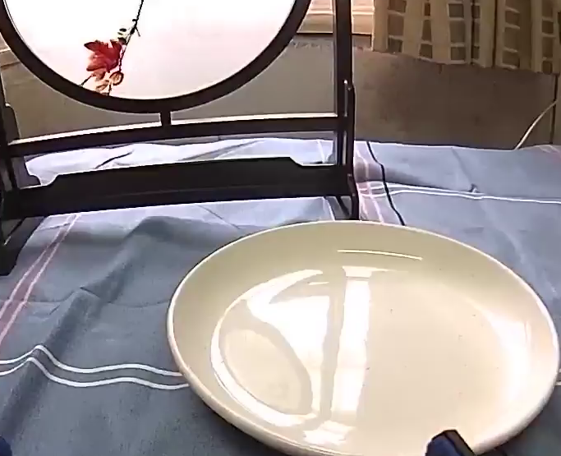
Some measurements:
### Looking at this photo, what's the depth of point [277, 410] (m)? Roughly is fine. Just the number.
0.27

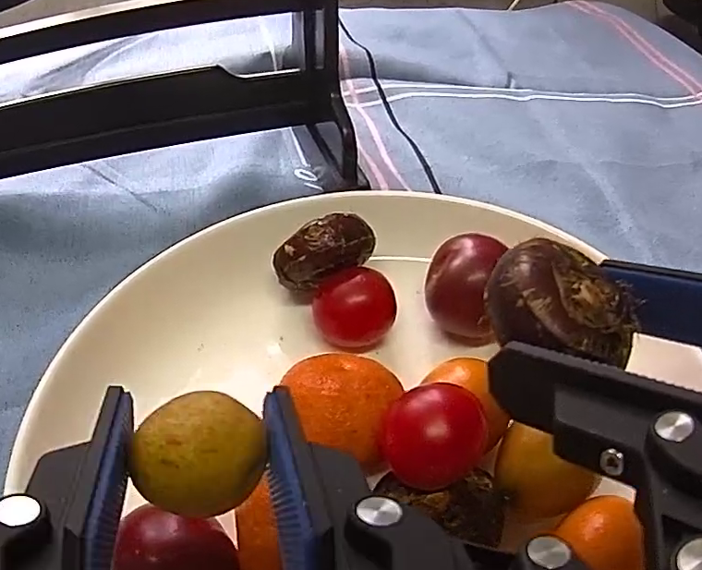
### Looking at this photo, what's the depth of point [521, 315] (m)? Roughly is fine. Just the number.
0.12

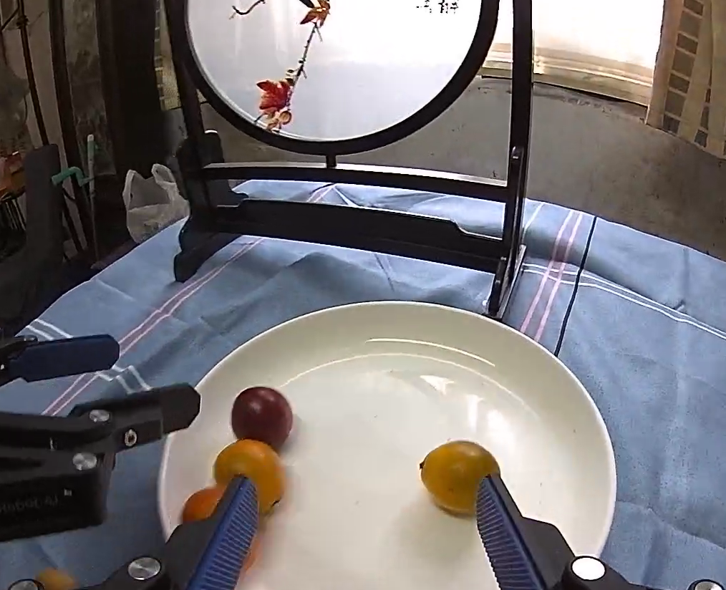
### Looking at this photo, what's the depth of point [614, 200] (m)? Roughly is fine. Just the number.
0.89

